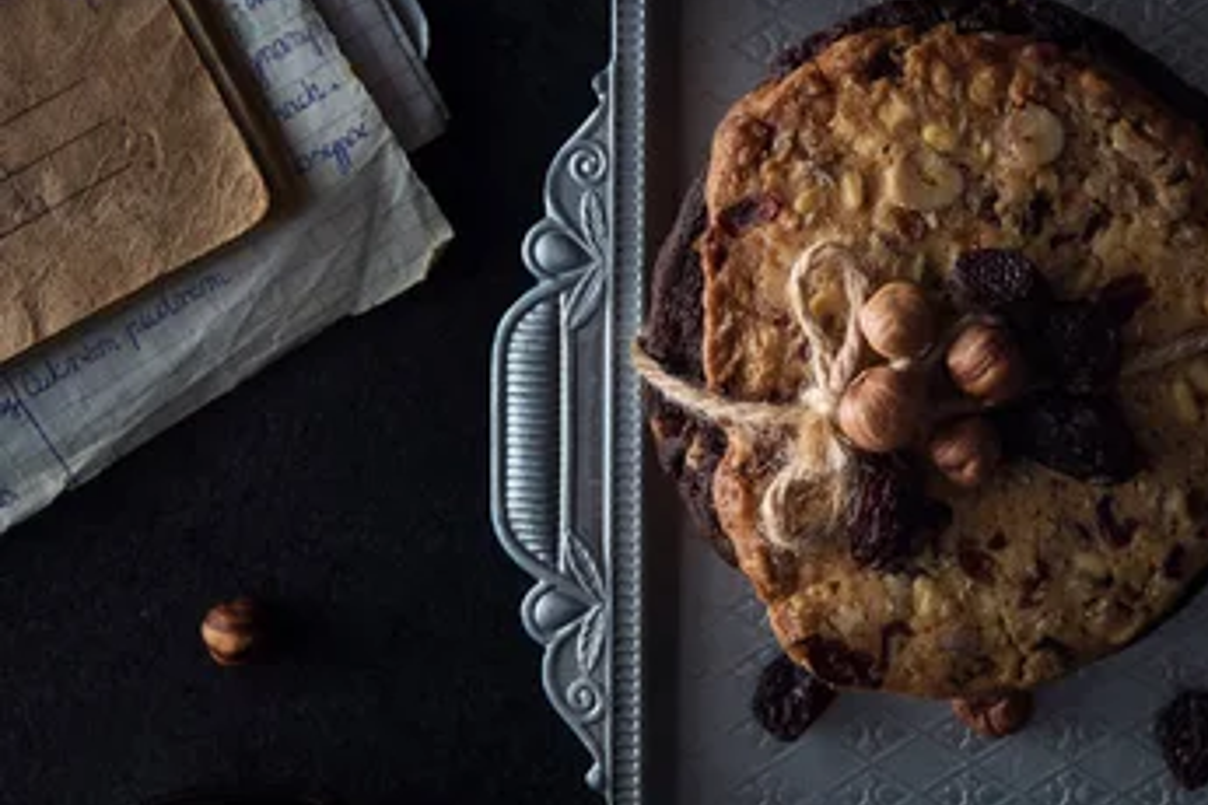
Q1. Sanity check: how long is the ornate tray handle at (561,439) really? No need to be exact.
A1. around 6 in

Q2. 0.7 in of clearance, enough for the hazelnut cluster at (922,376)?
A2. no

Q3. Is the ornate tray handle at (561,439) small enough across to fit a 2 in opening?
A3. yes

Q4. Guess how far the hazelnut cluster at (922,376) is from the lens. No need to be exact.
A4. around 26 in

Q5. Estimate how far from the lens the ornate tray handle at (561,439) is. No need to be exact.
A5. around 29 in

